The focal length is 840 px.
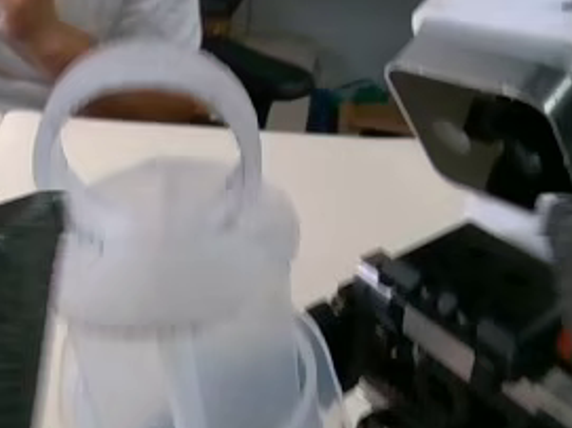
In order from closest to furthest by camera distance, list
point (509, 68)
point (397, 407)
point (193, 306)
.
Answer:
point (193, 306), point (509, 68), point (397, 407)

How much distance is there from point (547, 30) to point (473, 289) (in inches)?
2.19

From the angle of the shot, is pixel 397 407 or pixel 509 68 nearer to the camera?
pixel 509 68

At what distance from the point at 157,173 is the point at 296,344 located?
0.036m

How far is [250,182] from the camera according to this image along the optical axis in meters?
0.136

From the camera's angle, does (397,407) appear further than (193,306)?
Yes

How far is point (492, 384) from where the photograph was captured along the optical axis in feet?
0.558

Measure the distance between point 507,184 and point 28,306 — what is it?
12.1cm

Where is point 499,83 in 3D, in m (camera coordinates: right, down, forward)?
(0.039, -0.025, 0.157)

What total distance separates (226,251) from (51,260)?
31 millimetres

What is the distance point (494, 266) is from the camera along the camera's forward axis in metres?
0.184

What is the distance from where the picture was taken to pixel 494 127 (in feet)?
0.546

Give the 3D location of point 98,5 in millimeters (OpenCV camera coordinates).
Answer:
(-205, -229, 885)

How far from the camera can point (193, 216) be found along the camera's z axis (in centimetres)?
12.4

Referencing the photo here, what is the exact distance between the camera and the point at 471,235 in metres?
0.195

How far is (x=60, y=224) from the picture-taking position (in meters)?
0.103

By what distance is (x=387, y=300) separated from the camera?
188 millimetres

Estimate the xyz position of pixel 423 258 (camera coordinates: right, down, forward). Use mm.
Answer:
(30, 10, 190)

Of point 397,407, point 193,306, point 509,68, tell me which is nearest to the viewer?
point 193,306

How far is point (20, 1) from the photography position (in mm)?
756

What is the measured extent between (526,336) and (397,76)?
0.191ft
